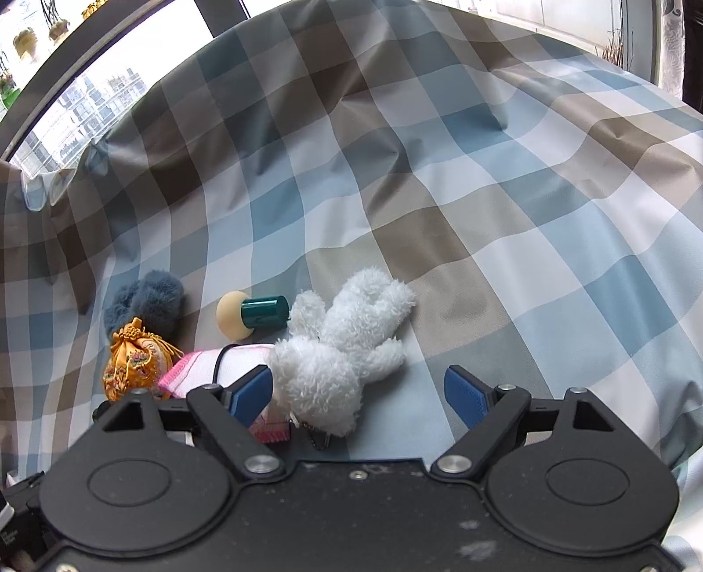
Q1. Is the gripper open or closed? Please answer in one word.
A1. Open

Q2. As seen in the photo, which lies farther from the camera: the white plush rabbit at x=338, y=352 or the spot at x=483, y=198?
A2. the spot at x=483, y=198

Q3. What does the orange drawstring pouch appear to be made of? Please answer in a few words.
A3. Embroidered, shiny fabric

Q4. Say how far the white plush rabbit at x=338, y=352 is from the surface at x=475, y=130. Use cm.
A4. around 29.1 cm

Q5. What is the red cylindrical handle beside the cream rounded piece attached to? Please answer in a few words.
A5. The cylinder is green, not red; it adjoins the cream piece.

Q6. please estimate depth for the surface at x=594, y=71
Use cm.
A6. around 28.9 cm

